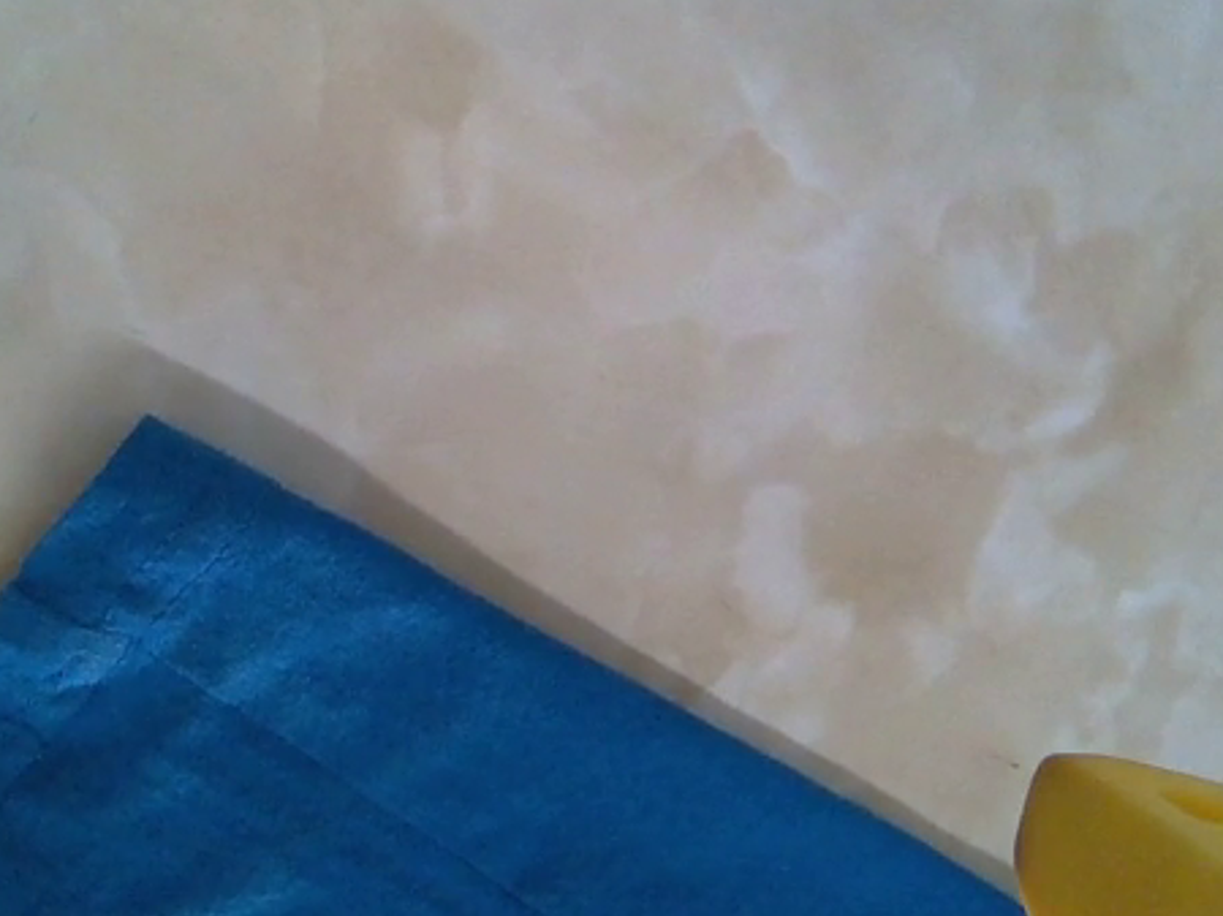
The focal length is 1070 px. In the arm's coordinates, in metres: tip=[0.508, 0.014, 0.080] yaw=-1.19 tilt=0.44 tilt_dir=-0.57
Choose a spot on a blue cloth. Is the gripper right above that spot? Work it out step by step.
Blue cloth: at (300, 800)
Going straight down, the gripper lands at: (343, 591)
Error right in the picture ≈ -0.006 m
Error up in the picture ≈ -0.031 m
Picture right, in the arm's axes = (cos(yaw), sin(yaw)) = (cos(-1.19), sin(-1.19)) = (0.372, -0.928)
Picture up, in the arm's axes = (-sin(yaw), cos(yaw)) = (0.928, 0.372)
Move = error right × picture right + error up × picture up = -0.006 × (0.372, -0.928) + (-0.031) × (0.928, 0.372) = (-0.031, -0.006) m
Target = tip + move = (0.508, 0.014) + (-0.031, -0.006) = (0.477, 0.008) m
Length of the move = √((-0.031)² + (-0.006)²) = 0.032 m
Lined up (within 0.02 m)? 0.032 ≥ 0.02, so no
